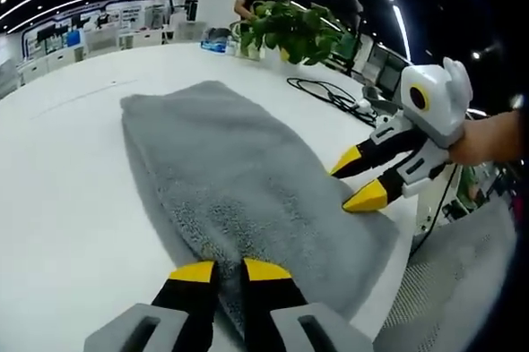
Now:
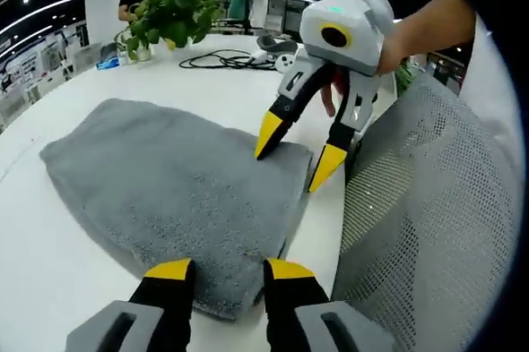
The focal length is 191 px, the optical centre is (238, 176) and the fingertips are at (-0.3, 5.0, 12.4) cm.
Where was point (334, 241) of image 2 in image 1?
[383, 315]
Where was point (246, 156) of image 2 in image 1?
[335, 201]
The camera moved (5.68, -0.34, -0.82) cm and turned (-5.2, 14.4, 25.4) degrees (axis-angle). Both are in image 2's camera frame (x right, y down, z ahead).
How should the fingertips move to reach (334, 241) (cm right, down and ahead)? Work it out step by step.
Match in image 1: (383, 315)
Lens distortion: too large to triangulate
Estimated depth ≈ 14.9 cm
Right of the camera ≈ 8.7 cm
Down from the camera ≈ 5.9 cm
Offset = (right, down, depth) − fingertips = (8.7, 5.9, 14.9) − (-0.3, 5.0, 12.4) = (9.0, 0.9, 2.5) cm
Between the fingers? no
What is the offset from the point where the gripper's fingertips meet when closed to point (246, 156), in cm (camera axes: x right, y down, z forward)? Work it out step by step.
Match in image 1: (335, 201)
Lens distortion: too large to triangulate
Estimated depth ≈ 19.4 cm
Right of the camera = (x − centre x) × depth ÷ focal length = (246 − 238) × 19.4 ÷ 191 = 0.8 cm
Down from the camera = (y − centre y) × depth ÷ focal length = (156 − 176) × 19.4 ÷ 191 = -2.0 cm
Offset = (right, down, depth) − fingertips = (0.8, -2.0, 19.4) − (-0.3, 5.0, 12.4) = (1.1, -7.0, 7.0) cm
Between the fingers? no
